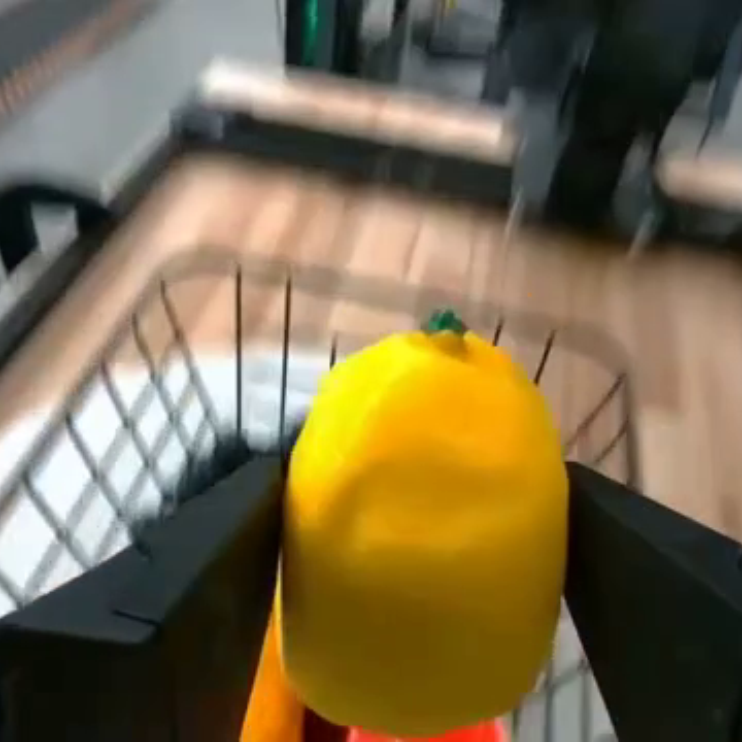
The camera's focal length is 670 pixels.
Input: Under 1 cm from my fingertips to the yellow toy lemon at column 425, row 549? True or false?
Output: false
